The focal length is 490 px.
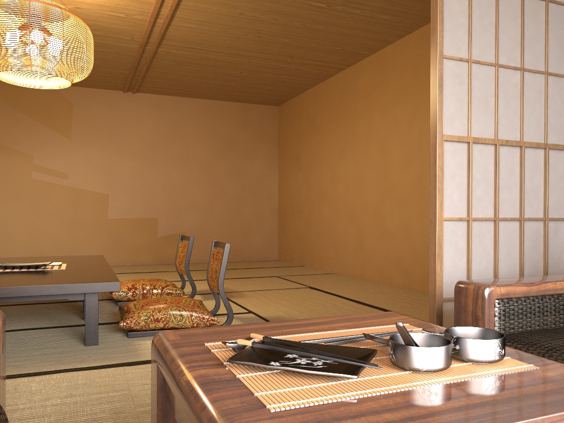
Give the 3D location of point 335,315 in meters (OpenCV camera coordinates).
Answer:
(0.39, 0.68, 3.53)

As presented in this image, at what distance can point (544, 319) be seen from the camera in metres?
1.38

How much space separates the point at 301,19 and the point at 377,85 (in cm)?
127

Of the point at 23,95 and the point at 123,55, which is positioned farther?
the point at 23,95

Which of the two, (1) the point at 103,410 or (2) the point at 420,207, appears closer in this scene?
(1) the point at 103,410

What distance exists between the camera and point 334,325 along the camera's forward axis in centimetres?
94

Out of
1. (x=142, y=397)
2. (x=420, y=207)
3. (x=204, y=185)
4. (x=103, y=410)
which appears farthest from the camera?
(x=204, y=185)

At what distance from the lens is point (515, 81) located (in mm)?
3357

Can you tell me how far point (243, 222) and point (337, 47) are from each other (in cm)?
336

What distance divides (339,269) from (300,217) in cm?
133

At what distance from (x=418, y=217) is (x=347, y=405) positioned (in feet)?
14.1

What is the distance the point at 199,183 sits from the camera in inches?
292

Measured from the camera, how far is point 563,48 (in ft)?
12.1

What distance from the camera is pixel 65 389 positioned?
199 centimetres

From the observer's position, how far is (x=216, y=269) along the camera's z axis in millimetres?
3273

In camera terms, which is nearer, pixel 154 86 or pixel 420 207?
pixel 420 207

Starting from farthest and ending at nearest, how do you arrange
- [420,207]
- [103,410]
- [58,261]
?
[420,207]
[58,261]
[103,410]

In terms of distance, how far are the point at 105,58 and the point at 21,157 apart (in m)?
2.03

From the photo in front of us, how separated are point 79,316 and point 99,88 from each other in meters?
4.41

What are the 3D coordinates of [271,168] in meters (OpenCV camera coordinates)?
(-0.16, -0.85, 7.87)

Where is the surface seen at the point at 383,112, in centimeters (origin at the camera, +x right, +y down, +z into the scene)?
(107, -116, 519)

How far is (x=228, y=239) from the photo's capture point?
24.9 feet

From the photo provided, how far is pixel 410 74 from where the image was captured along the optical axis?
15.6 feet
